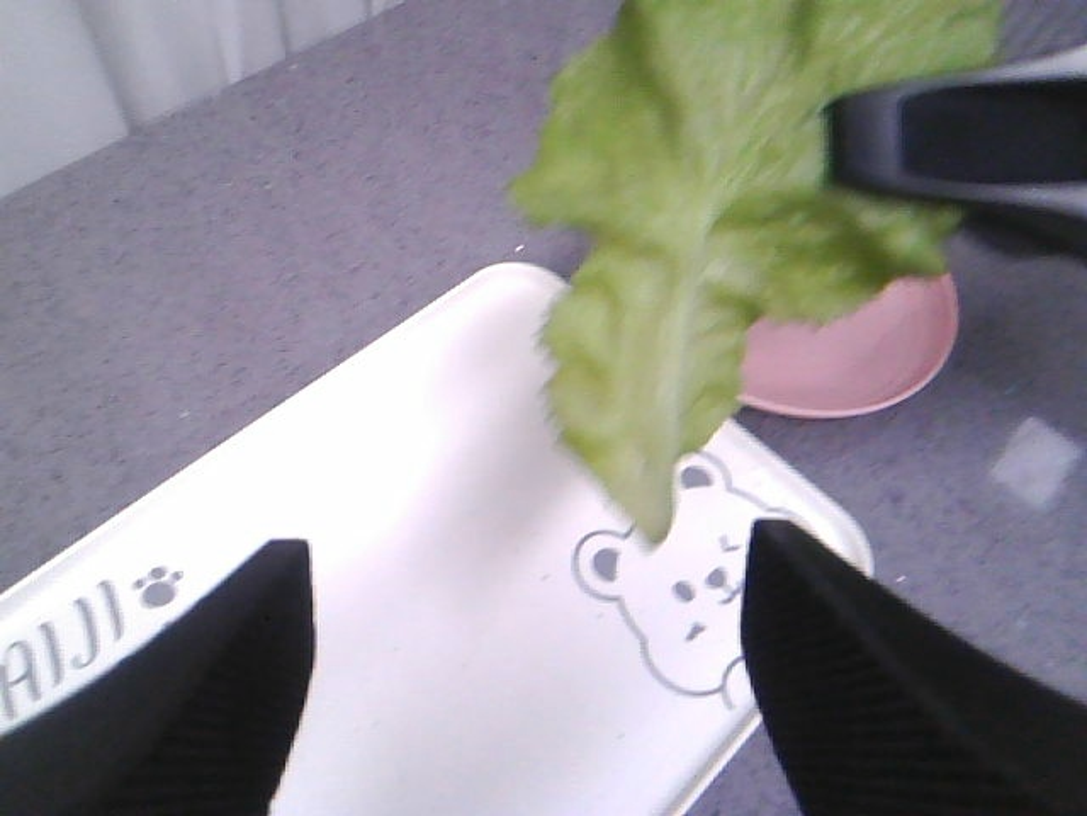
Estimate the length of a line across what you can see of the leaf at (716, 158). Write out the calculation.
True size ~ 9.8 cm
Edges: (603, 40), (857, 305)
Size in pixels = sqrt((857 - 603)**2 + (305 - 40)**2) = 367 px
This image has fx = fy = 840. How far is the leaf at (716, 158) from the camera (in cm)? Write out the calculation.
Distance = focal length * true size / size in pixels = 840 * 9.8 / 367 = 22.4 cm
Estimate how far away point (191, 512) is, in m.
0.41
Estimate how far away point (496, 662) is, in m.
0.39
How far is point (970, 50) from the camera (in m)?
0.21
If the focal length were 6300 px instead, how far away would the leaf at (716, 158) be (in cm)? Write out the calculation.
Distance = focal length * true size / size in pixels = 6300 * 9.8 / 367 = 168.2 cm
